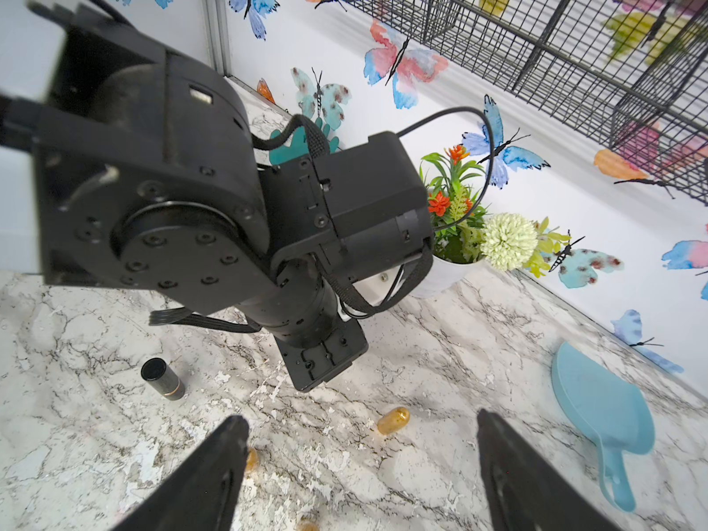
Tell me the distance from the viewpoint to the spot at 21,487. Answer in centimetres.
26.1 centimetres
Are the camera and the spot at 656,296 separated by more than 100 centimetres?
no
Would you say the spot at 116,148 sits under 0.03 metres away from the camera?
no
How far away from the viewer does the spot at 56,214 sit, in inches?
2.6 inches
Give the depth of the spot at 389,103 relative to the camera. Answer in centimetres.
54.3 centimetres
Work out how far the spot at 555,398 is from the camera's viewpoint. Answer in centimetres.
42.7 centimetres
